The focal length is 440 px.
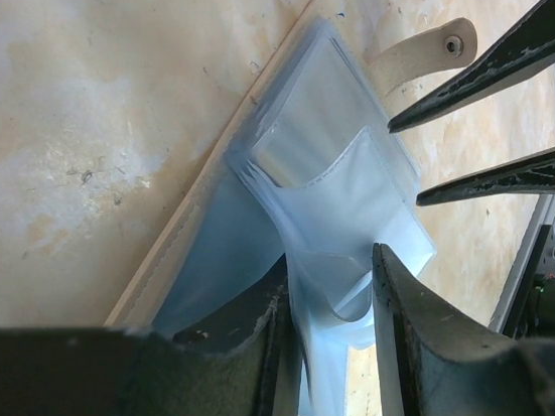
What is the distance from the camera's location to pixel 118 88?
0.121 meters

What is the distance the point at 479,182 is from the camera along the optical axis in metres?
0.142

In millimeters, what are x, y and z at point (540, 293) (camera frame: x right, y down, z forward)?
(251, 83, 386)

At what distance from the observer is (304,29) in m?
0.169

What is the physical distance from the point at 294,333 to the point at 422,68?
0.452 ft

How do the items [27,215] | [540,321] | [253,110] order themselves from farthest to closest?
[540,321]
[253,110]
[27,215]

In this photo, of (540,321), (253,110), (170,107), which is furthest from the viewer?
(540,321)

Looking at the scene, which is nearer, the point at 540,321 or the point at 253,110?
the point at 253,110

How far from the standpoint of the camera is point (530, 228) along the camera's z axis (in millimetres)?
426

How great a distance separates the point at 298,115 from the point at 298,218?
0.037 metres

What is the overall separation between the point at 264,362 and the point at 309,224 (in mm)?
73

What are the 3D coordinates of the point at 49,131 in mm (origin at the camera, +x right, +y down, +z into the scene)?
(-53, -18, 110)

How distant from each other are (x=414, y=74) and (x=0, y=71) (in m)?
0.158

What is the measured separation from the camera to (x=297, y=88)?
15.5 cm

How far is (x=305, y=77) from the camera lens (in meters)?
0.159

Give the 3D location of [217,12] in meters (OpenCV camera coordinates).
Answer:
(-0.019, -0.062, 0.141)

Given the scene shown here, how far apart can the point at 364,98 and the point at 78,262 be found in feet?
0.402

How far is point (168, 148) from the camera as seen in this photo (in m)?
0.132

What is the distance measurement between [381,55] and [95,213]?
14.5 centimetres

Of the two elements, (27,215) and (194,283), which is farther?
(194,283)

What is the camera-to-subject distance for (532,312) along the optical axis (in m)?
0.381

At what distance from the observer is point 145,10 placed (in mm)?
124

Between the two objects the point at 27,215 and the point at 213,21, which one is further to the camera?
the point at 213,21
